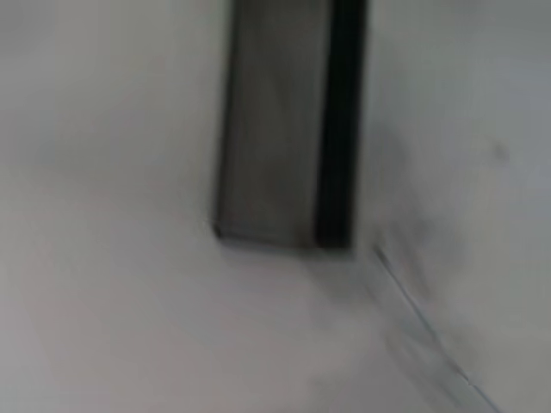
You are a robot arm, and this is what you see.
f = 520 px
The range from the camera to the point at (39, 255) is 28 cm.
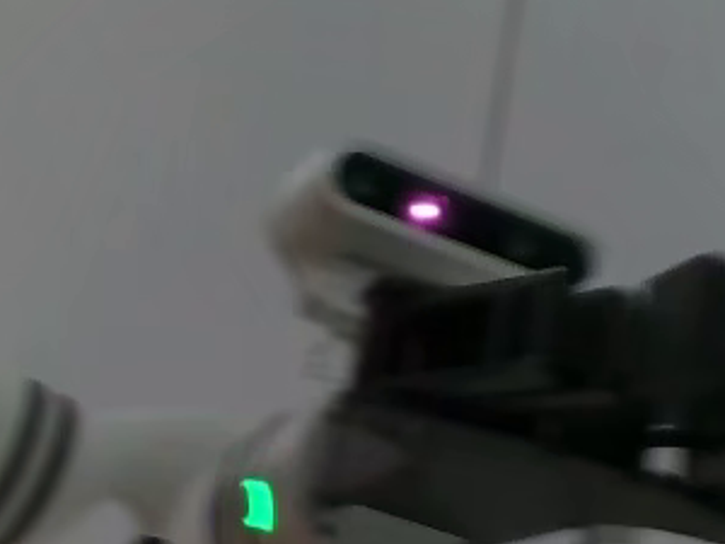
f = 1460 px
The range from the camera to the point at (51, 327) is 73 cm.
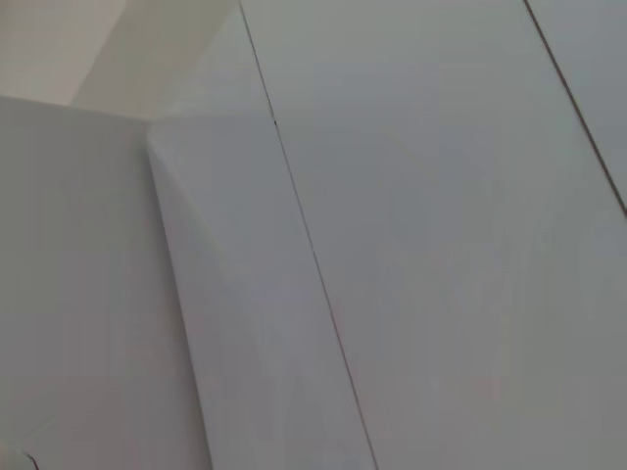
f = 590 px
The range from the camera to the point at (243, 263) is 98 cm.
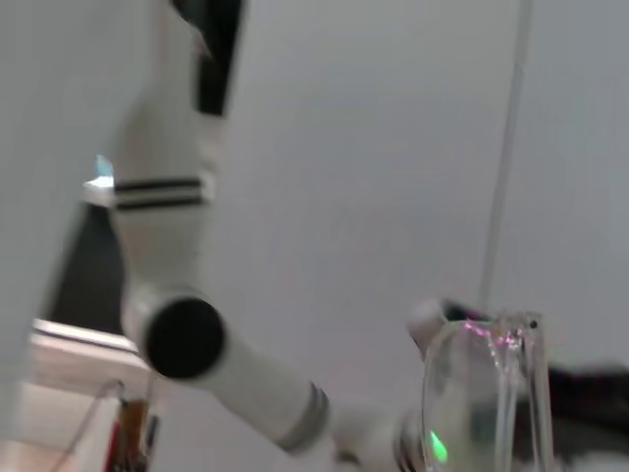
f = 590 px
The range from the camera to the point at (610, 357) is 74 cm.
